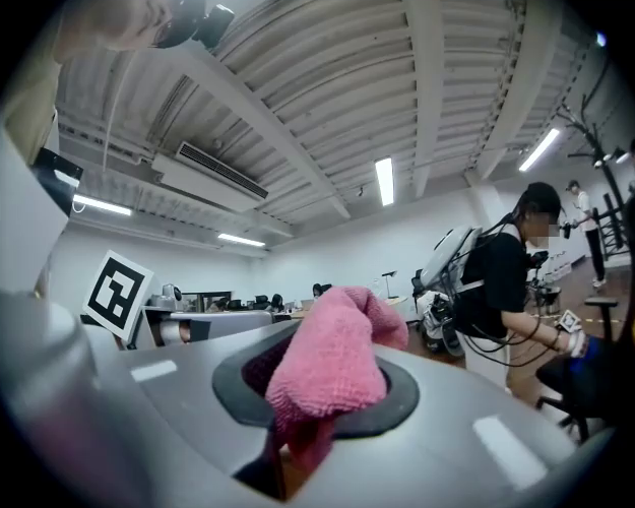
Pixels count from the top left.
Out of the surface at <323, 182> and the surface at <347, 212>, which one is the farther away? Answer in JSON. -> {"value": "surface at <347, 212>"}
How far off is the surface at <445, 152> from whoever took this picture? Answer in metres. Answer in JSON. -> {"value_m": 1.89}
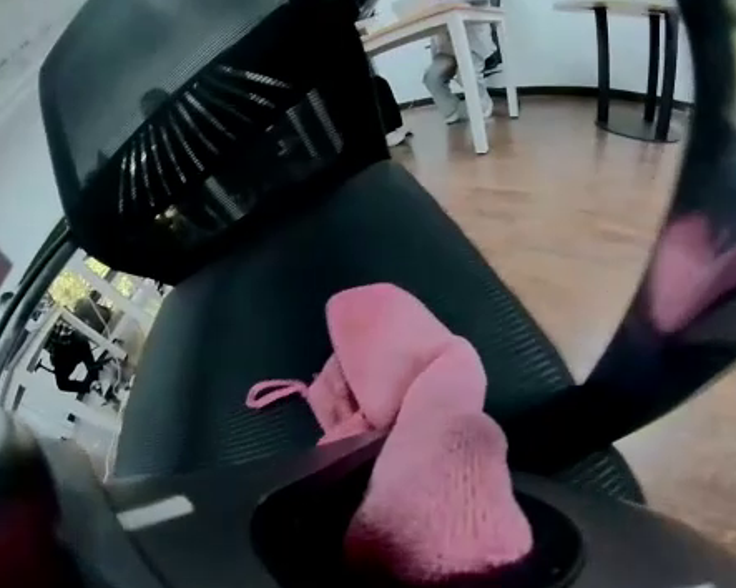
Out of the surface at <520, 357> and the seat at <289, 326>, which one is the farther away? Answer in JSON. -> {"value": "seat at <289, 326>"}
How far off is the surface at <313, 427> from whoever took this picture? Answer in metres. Answer in JSON. -> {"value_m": 0.14}
